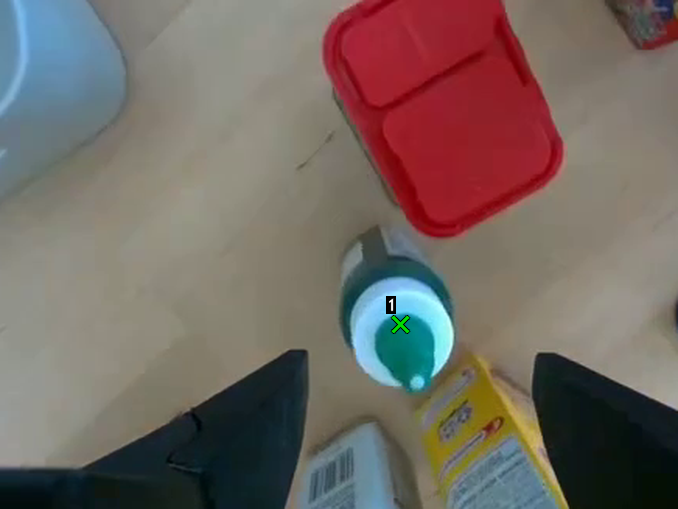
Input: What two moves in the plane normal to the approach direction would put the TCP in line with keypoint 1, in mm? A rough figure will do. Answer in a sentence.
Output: Shift 3 mm left and 3 mm up.
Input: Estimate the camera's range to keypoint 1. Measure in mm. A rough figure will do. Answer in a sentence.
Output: The depth is 128 mm.
